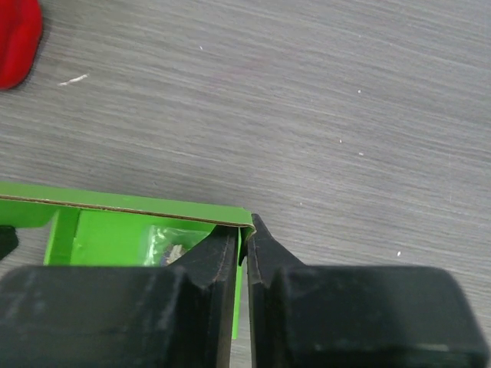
**Question:** Would taping a card over the right half of the image leave the box near (x=100, y=229) mostly uncovered?
A: no B: yes
**Answer:** B

**Question:** Is the pepper near (x=21, y=17) lost if only the right half of the frame is kept?
A: no B: yes
**Answer:** B

